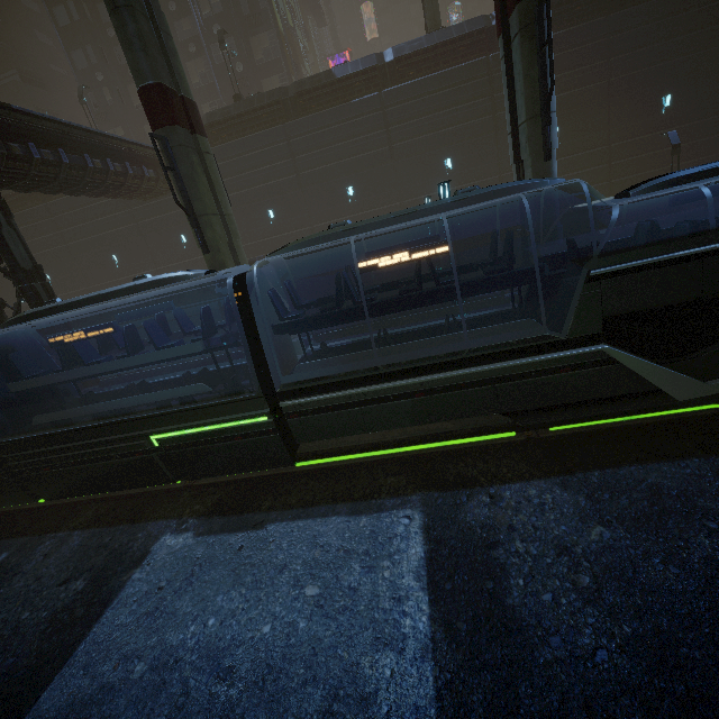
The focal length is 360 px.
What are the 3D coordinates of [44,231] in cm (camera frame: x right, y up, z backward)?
(-2267, 917, -2586)

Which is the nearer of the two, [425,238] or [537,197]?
[425,238]

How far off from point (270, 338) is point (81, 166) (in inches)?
653

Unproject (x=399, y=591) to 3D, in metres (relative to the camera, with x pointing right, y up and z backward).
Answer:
(0.71, -4.14, -6.42)

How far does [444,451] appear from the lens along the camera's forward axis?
953cm

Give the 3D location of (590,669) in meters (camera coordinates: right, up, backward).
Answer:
(3.07, -4.11, -4.78)

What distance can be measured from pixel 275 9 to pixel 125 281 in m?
25.4

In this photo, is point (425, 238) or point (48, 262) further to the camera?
point (48, 262)

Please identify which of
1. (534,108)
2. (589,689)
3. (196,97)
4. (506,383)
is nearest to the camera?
(589,689)

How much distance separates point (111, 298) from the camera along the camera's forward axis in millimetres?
8914

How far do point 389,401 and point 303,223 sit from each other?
19.3m

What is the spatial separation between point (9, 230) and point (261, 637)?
15796 millimetres

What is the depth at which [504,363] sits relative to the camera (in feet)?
23.7

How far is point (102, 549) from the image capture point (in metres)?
9.45

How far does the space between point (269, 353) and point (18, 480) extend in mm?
8583

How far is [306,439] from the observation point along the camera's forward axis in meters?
8.65

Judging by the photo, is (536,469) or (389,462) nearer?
(536,469)

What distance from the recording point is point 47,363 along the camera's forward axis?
1137 centimetres

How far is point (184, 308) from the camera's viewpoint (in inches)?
1056

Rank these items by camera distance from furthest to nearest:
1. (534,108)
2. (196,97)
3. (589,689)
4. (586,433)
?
(196,97)
(534,108)
(586,433)
(589,689)

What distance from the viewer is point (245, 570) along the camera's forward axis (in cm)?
770

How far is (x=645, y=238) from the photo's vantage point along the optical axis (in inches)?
306

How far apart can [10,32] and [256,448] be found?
170 ft
